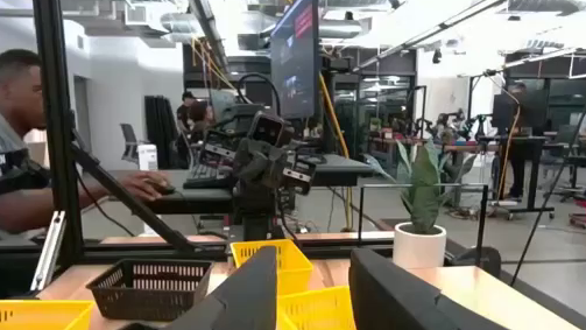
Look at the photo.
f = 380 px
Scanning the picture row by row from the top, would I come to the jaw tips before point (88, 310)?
Yes.
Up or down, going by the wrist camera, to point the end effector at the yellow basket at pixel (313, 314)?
Down.
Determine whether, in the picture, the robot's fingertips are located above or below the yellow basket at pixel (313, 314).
Above.
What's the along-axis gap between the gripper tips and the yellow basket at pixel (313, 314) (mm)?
308 mm.
